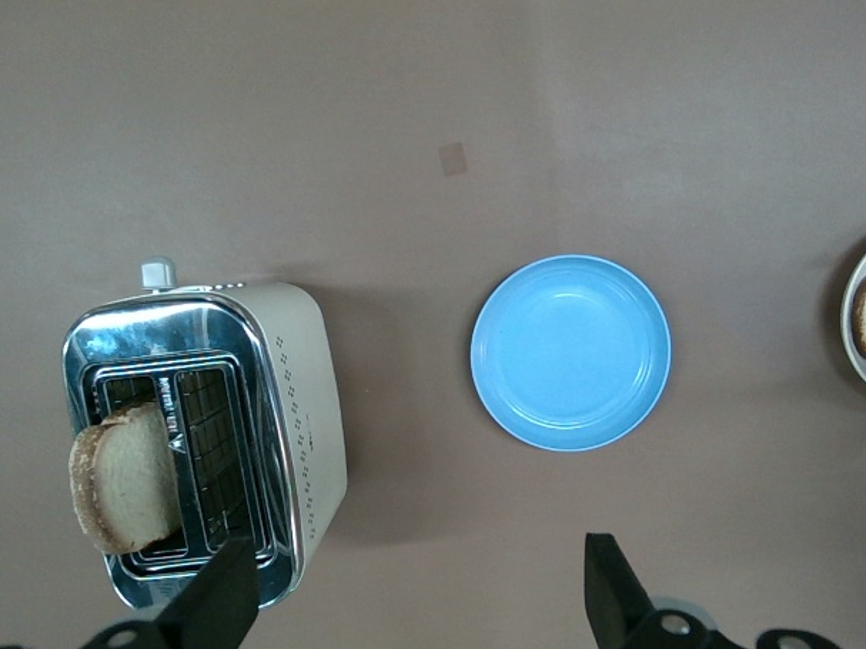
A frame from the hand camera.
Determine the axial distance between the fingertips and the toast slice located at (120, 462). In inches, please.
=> 8
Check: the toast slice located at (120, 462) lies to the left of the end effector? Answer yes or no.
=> Yes.
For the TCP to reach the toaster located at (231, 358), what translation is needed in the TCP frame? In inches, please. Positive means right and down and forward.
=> -6, -1, 9
